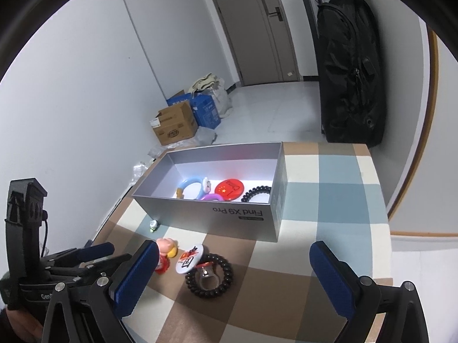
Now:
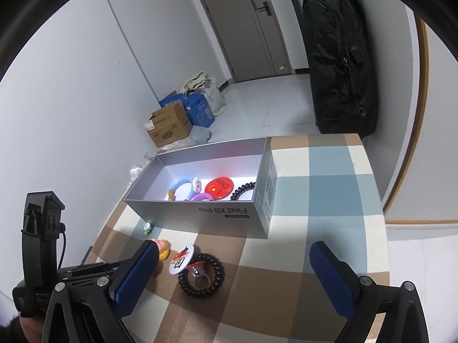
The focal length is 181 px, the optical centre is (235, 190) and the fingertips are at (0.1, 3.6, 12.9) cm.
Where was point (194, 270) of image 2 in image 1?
[203, 270]
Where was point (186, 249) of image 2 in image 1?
[195, 249]
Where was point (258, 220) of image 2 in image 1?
[272, 223]
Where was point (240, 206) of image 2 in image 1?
[256, 209]
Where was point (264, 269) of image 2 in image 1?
[273, 272]
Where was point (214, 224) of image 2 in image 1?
[224, 225]
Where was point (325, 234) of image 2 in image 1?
[333, 240]
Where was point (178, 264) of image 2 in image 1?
[186, 263]
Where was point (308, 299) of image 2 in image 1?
[315, 302]
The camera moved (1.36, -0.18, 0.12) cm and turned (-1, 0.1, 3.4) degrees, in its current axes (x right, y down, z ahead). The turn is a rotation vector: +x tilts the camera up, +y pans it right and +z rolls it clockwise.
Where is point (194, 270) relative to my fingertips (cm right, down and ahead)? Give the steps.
Same point in image 1: (203, 270)
Lens distortion: too large to triangulate
Estimated depth ~ 16.2 cm
Right of the camera ~ -4.0 cm
Down from the camera ~ 7.9 cm
From the fingertips = (right, down, depth) - fingertips = (-4.0, 7.9, 16.2) - (0.1, 3.6, 12.9) = (-4.1, 4.3, 3.3) cm
Between the fingers? no
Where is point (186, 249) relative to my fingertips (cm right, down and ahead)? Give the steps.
Same point in image 1: (195, 249)
Lens distortion: too large to triangulate
Estimated depth ~ 18.8 cm
Right of the camera ~ -5.4 cm
Down from the camera ~ 6.6 cm
From the fingertips = (right, down, depth) - fingertips = (-5.4, 6.6, 18.8) - (0.1, 3.6, 12.9) = (-5.5, 3.0, 5.9) cm
Between the fingers? no
